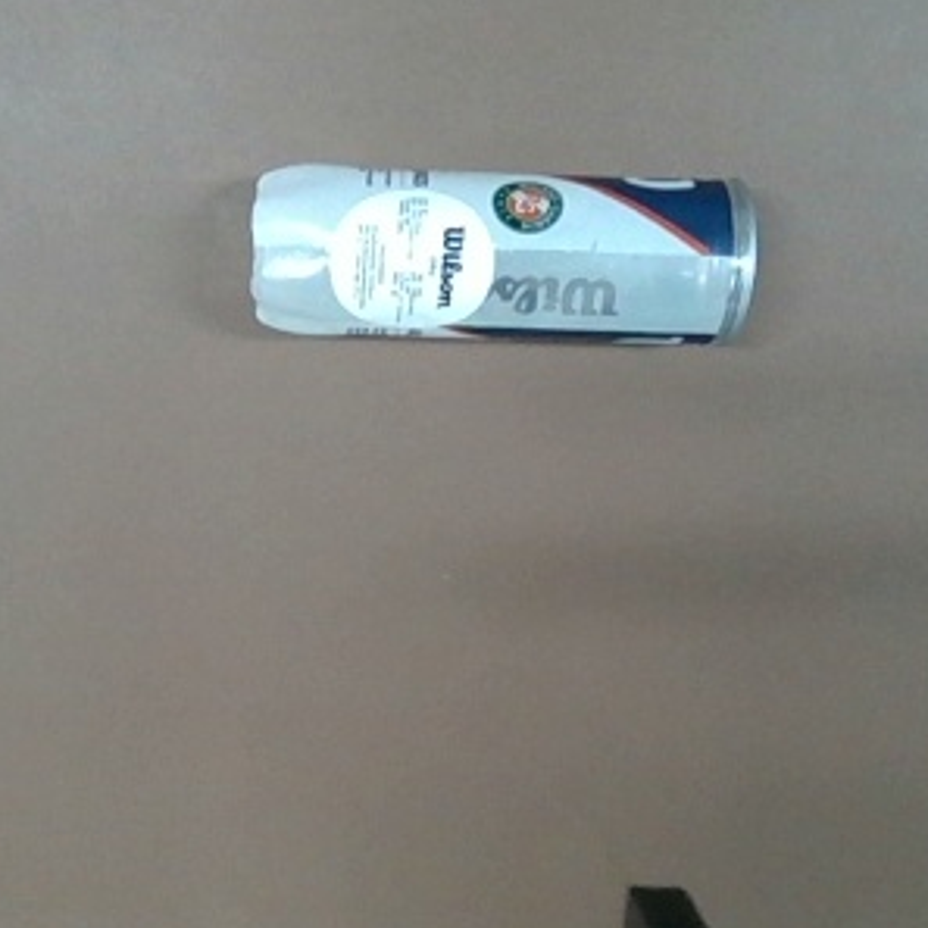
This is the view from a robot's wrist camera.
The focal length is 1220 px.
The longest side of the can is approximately 21.3 centimetres.
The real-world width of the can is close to 7.1 centimetres.
